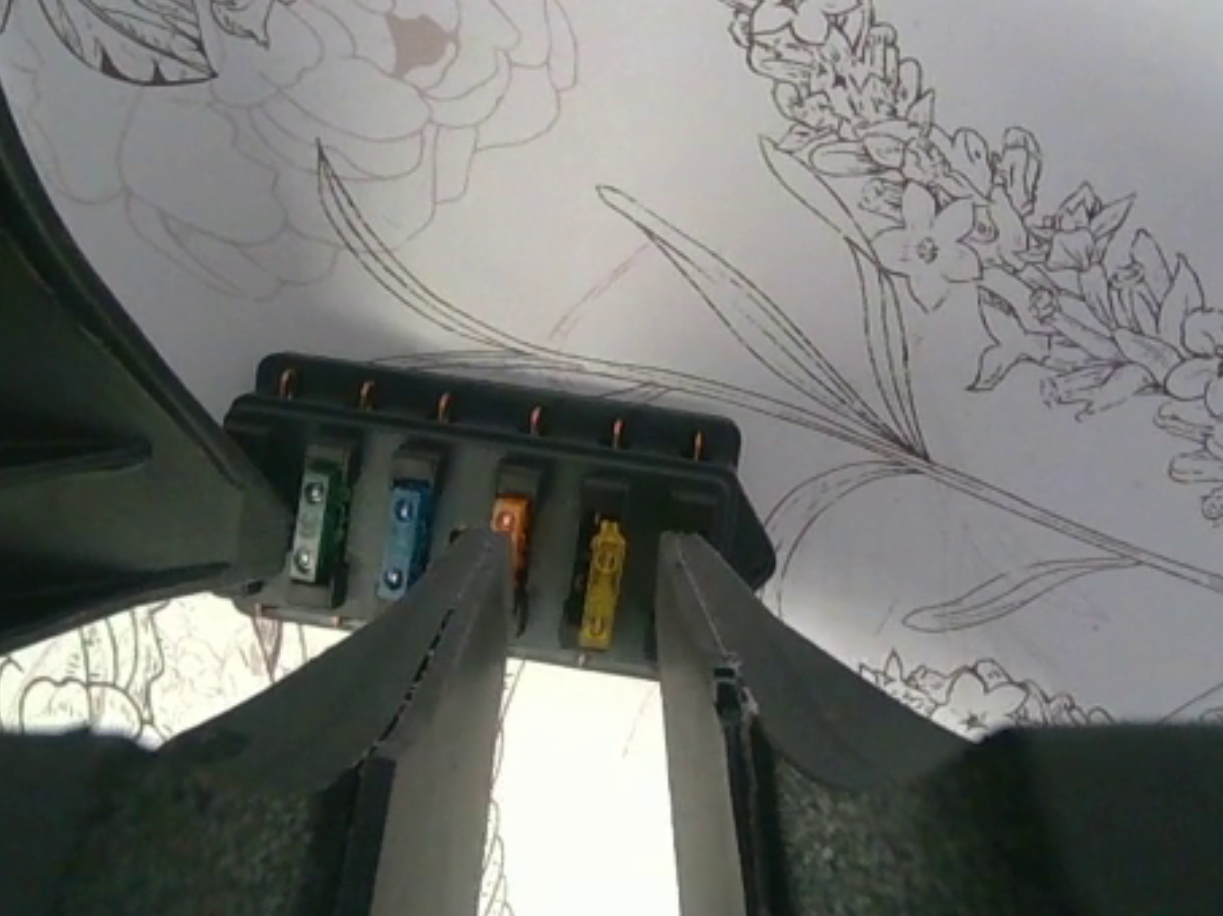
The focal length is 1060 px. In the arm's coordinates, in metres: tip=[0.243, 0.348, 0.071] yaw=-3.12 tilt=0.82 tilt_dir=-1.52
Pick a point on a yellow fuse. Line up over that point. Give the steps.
Yellow fuse: at (610, 545)
Spot straight below the gripper: (575, 521)
Offset right in the picture ≈ 0.006 m
Offset up in the picture ≈ -0.004 m
Picture right, in the arm's axes = (cos(yaw), sin(yaw)) = (cos(-3.12), sin(-3.12)) = (-1.000, -0.022)
Picture up, in the arm's axes = (-sin(yaw), cos(yaw)) = (0.022, -1.000)
Move = offset right * picture right + offset up * picture up = 0.006 * (-1.000, -0.022) + (-0.004) * (0.022, -1.000) = (-0.006, 0.004) m
Goal = tip + move = (0.243, 0.348) + (-0.006, 0.004) = (0.237, 0.352) m
Length of the move = sqrt((-0.006)^2 + 0.004^2) = 0.007 m
Already lined up (within 0.02 m)? 0.007 < 0.02, so yes
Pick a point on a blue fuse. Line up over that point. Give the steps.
Blue fuse: at (413, 497)
Spot straight below the gripper: (575, 521)
Offset right in the picture ≈ -0.028 m
Offset up in the picture ≈ 0.005 m
Picture right, in the arm's axes = (cos(yaw), sin(yaw)) = (cos(-3.12), sin(-3.12)) = (-1.000, -0.022)
Picture up, in the arm's axes = (-sin(yaw), cos(yaw)) = (0.022, -1.000)
Move = offset right * picture right + offset up * picture up = -0.028 * (-1.000, -0.022) + 0.005 * (0.022, -1.000) = (0.028, -0.004) m
Goal = tip + move = (0.243, 0.348) + (0.028, -0.004) = (0.271, 0.344) m
Length of the move = sqrt(0.028^2 + (-0.004)^2) = 0.028 m
Already lined up (within 0.02 m)? 0.028 >= 0.02, so no
